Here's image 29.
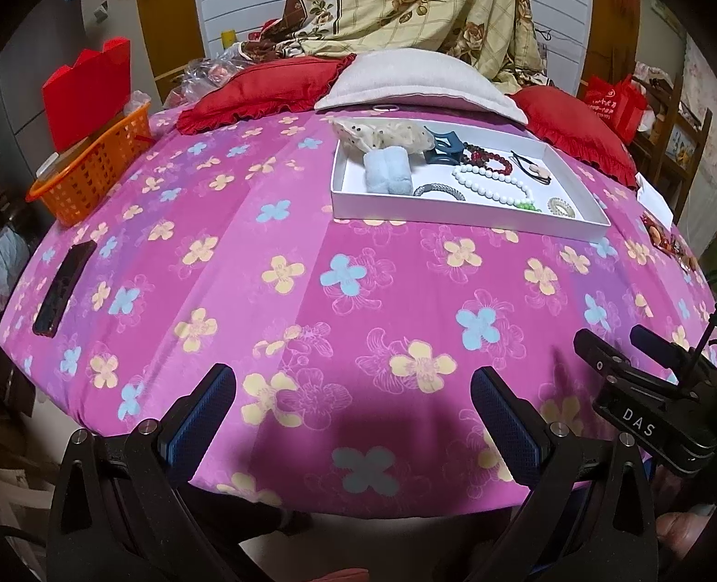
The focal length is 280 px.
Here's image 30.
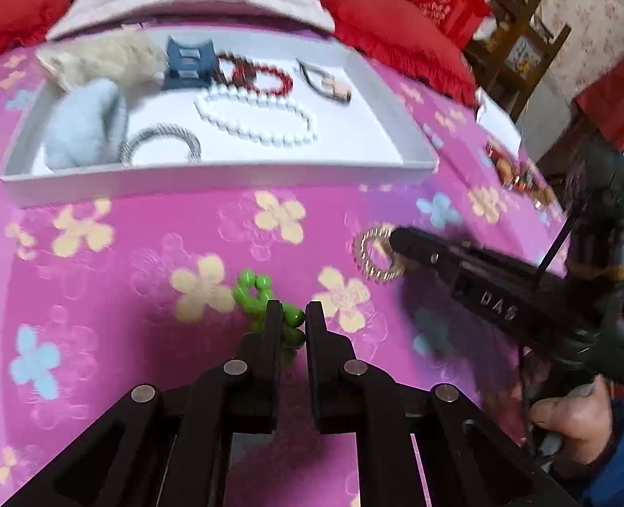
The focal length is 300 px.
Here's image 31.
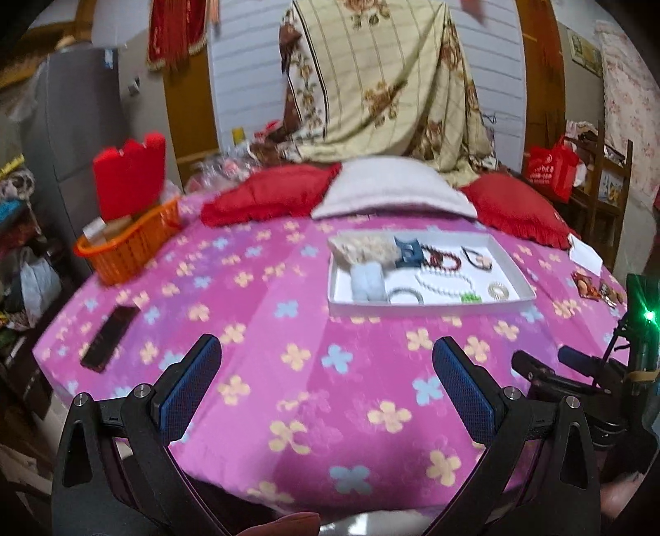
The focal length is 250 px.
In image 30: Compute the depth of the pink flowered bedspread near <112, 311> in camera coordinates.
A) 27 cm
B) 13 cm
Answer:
B) 13 cm
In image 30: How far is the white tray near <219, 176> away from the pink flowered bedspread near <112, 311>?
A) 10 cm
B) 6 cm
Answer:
A) 10 cm
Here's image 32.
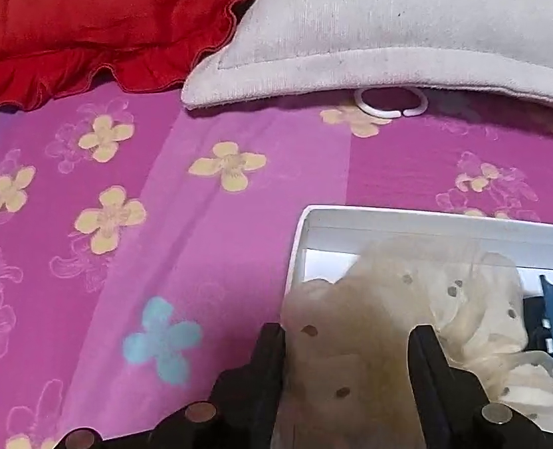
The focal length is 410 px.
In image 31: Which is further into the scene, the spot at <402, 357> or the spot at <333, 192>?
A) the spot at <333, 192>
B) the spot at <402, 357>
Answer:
A) the spot at <333, 192>
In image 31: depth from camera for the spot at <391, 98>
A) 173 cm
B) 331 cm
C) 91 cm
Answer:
C) 91 cm
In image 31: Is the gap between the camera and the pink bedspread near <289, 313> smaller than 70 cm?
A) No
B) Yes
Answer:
B) Yes
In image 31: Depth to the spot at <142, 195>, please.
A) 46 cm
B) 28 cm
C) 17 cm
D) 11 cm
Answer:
A) 46 cm
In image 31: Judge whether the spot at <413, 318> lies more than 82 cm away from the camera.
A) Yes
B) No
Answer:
B) No
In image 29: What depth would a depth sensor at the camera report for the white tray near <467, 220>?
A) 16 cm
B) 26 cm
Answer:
B) 26 cm
